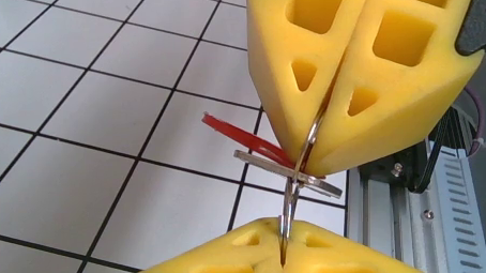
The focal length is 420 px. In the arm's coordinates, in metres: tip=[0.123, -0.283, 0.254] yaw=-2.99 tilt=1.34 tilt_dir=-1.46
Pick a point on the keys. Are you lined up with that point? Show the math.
Keys: at (273, 164)
Where the gripper would land, going straight down: (279, 241)
Error right in the image ≈ -0.004 m
Error up in the image ≈ 0.007 m
Image right, in the arm's axes = (cos(yaw), sin(yaw)) = (cos(-2.99), sin(-2.99)) = (-0.989, -0.151)
Image up, in the arm's axes = (-sin(yaw), cos(yaw)) = (0.151, -0.989)
Move = error right × image right + error up × image up = -0.004 × (-0.989, -0.151) + 0.007 × (0.151, -0.989) = (0.005, -0.006) m
Goal = tip + move = (0.123, -0.283) + (0.005, -0.006) = (0.128, -0.289) m
Distance to move = √(0.005² + (-0.006)²) = 0.008 m
Lined up (within 0.02 m)? 0.008 < 0.02, so yes
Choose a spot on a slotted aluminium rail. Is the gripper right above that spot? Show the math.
Slotted aluminium rail: at (436, 234)
Where the gripper would land, going straight down: (279, 241)
Error right in the image ≈ 0.187 m
Error up in the image ≈ 0.160 m
Image right, in the arm's axes = (cos(yaw), sin(yaw)) = (cos(-2.99), sin(-2.99)) = (-0.989, -0.151)
Image up, in the arm's axes = (-sin(yaw), cos(yaw)) = (0.151, -0.989)
Move = error right × image right + error up × image up = 0.187 × (-0.989, -0.151) + 0.160 × (0.151, -0.989) = (-0.161, -0.186) m
Goal = tip + move = (0.123, -0.283) + (-0.161, -0.186) = (-0.038, -0.469) m
Distance to move = √((-0.161)² + (-0.186)²) = 0.246 m
Lined up (within 0.02 m)? 0.246 ≥ 0.02, so no
